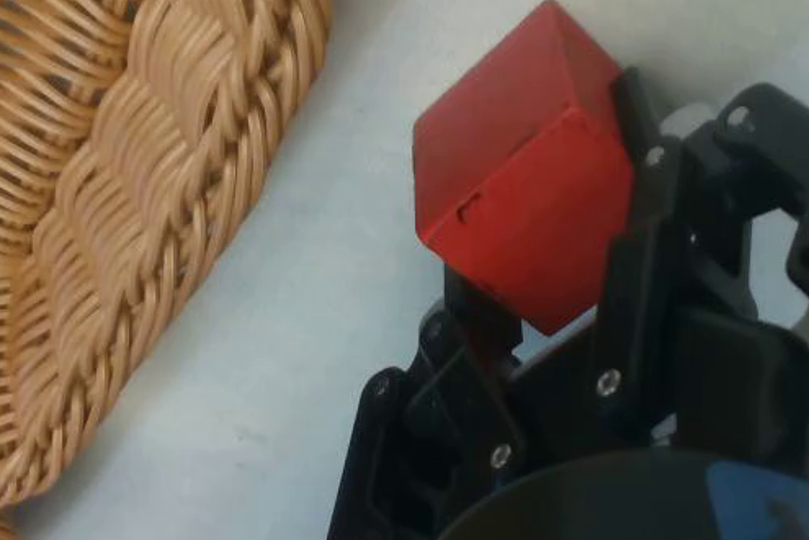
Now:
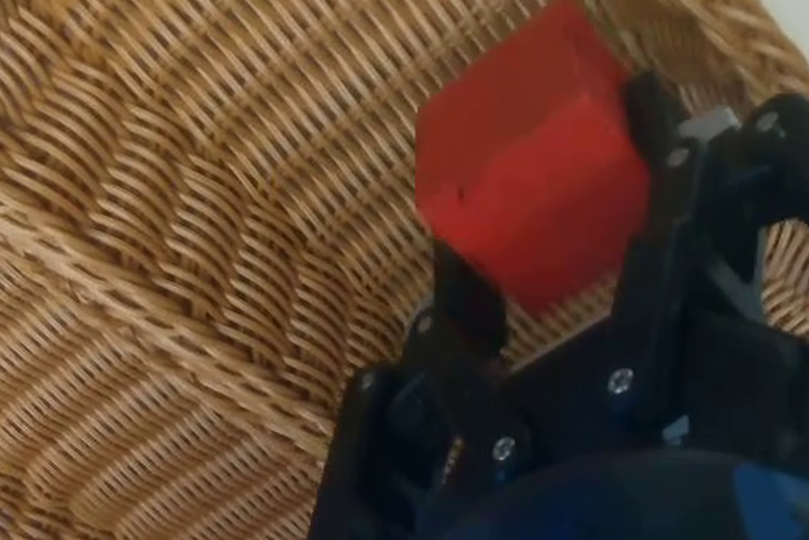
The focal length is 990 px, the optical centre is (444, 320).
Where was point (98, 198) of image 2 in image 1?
out of view
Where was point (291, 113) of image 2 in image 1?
out of view
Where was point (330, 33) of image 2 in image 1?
out of view
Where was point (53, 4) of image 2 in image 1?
out of view
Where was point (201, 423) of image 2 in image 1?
out of view
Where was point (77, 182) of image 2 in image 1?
out of view
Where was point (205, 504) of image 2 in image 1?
out of view
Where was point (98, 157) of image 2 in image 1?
out of view
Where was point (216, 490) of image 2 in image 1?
out of view
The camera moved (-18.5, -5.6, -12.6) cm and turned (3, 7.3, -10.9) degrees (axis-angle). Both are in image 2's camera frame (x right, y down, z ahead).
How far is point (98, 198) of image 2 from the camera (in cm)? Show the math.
In image 1: out of view, so can't triangulate
Depth ≈ 29.0 cm
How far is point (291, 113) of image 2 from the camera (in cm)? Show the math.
In image 1: out of view, so can't triangulate
Depth ≈ 30.9 cm
